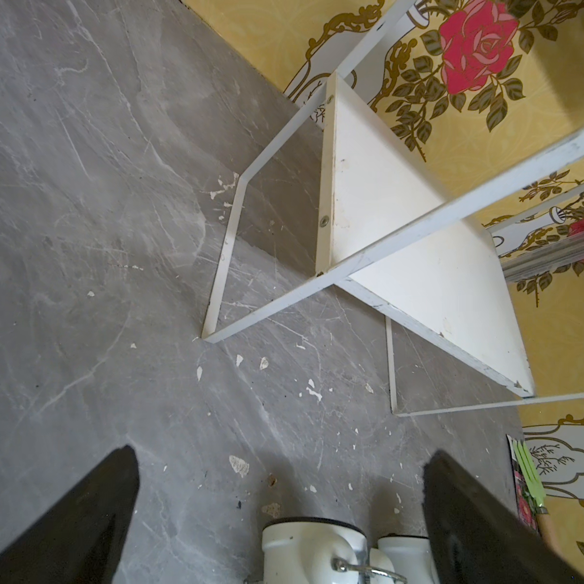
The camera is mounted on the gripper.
[request] How much does the wrist need to advance for the fingertips to be even with the twin-bell clock at (308, 551)?
[reply] About 53 millimetres.
[request] Camera frame question: should the TCP go up or down to point at the twin-bell clock at (308, 551)?
[reply] Down.
[request] Please say if the twin-bell clock at (308, 551) is on the left or right of the tool.
[reply] Right.
